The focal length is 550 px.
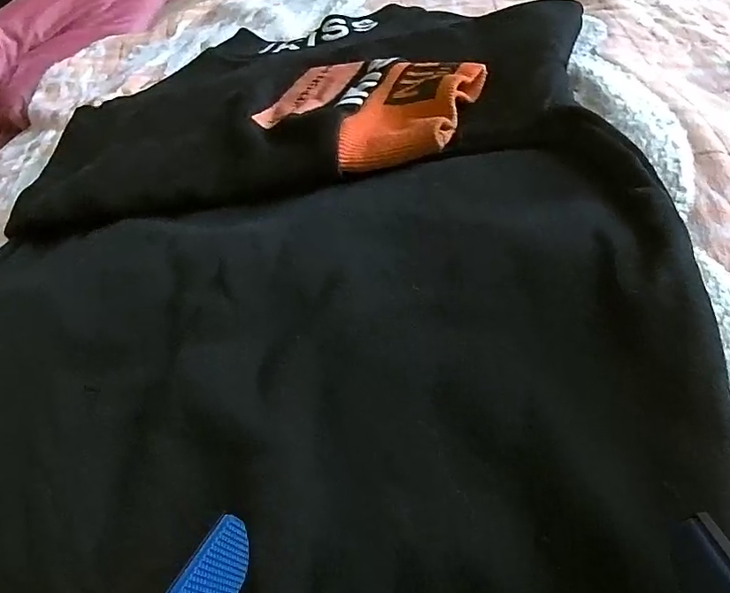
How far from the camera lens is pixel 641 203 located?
171 millimetres

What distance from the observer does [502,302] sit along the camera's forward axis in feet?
0.54

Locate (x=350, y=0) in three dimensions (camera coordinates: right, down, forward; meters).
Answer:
(-0.025, -0.293, 0.482)

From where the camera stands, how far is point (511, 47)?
0.28 metres

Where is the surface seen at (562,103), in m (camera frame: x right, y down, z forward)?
(0.083, -0.088, 0.219)

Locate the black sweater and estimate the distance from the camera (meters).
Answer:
(333, 408), 0.162 meters

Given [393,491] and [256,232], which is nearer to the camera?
[393,491]

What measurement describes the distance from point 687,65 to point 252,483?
1.032 feet

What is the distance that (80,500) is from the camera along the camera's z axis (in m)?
0.17

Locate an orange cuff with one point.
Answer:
(411, 125)

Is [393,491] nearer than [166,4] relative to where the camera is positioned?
Yes

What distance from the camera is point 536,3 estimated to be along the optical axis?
1.003 ft

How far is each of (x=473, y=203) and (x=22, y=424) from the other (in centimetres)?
21.5

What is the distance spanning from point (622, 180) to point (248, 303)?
14.5 centimetres

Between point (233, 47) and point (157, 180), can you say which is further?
point (233, 47)

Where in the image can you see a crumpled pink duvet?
[21,81]

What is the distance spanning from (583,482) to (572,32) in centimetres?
26.2

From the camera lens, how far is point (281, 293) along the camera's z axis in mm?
196

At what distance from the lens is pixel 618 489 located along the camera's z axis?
12.2cm

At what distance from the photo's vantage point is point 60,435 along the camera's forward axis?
0.19 meters
